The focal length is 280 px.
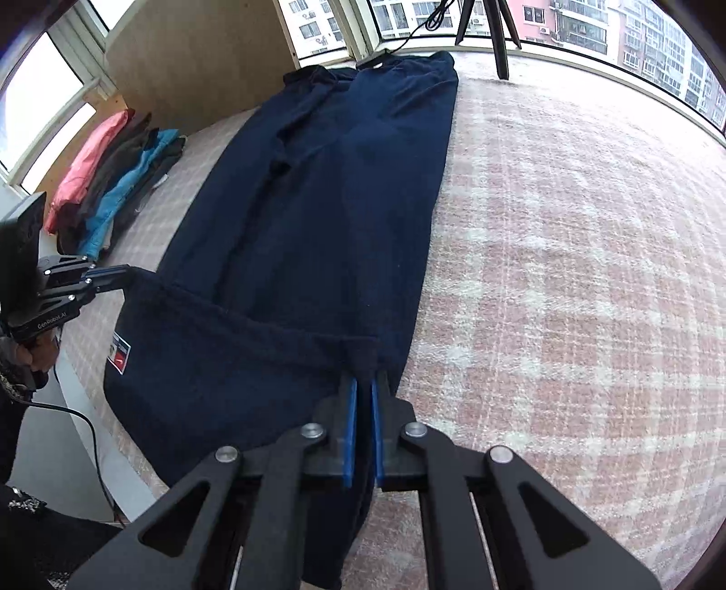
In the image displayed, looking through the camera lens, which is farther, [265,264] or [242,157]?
[242,157]

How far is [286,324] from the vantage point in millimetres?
136

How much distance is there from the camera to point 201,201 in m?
0.218

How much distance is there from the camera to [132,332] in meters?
0.166

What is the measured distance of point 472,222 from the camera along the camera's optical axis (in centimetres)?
14.6

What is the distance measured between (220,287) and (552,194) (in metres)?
0.224

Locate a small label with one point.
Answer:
(120, 356)

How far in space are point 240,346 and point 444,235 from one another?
12.7 centimetres

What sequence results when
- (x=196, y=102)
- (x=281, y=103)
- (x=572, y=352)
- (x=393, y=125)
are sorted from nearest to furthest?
(x=572, y=352) < (x=393, y=125) < (x=281, y=103) < (x=196, y=102)

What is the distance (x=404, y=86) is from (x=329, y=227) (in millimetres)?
213

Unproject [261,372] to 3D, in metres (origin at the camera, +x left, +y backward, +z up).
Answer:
(0.050, -0.130, -0.035)

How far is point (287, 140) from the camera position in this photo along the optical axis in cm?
22.6

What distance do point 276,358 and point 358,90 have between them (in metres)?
0.286

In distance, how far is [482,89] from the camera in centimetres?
21.6

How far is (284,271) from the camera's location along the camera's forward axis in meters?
0.151

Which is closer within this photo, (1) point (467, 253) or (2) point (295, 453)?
(2) point (295, 453)

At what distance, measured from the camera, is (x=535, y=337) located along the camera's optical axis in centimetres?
11.1

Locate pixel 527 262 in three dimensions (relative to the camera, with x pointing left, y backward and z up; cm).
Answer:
(-8.7, -12.7, 2.1)
